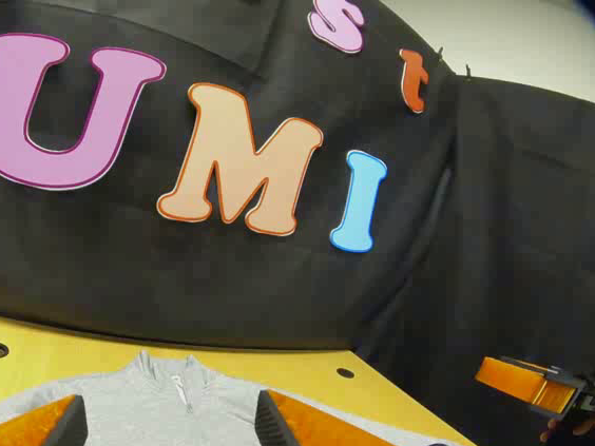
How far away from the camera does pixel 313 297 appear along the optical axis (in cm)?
81.7

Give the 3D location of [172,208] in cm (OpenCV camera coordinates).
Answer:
(-22.6, -3.3, 58.3)

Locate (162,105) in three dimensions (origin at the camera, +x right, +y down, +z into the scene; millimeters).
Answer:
(-221, -243, 532)

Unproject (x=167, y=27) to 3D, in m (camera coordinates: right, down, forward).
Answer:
(-0.198, -0.423, 0.500)

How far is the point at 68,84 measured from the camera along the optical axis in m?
0.425

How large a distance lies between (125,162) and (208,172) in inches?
6.17

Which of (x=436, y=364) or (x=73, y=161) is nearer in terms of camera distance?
(x=73, y=161)

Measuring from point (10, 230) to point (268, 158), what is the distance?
0.520 metres

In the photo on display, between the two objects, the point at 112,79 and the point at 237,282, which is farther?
the point at 237,282

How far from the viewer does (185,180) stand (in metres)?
0.587

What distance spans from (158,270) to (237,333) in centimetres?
25.9

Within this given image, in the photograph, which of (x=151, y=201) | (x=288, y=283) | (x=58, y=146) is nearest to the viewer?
(x=58, y=146)

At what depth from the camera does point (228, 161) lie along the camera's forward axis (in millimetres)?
629

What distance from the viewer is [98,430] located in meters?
0.312

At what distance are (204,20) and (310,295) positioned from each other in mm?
729

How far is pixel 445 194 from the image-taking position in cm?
103.8

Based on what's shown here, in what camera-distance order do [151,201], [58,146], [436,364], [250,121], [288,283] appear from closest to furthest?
[58,146]
[151,201]
[250,121]
[288,283]
[436,364]

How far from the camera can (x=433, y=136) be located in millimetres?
993

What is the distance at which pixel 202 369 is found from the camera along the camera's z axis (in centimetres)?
56.7

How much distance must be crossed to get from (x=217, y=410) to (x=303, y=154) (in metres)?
0.589

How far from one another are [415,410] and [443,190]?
725 mm

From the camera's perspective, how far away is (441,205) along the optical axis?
1032mm

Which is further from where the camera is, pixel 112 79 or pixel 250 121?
pixel 250 121
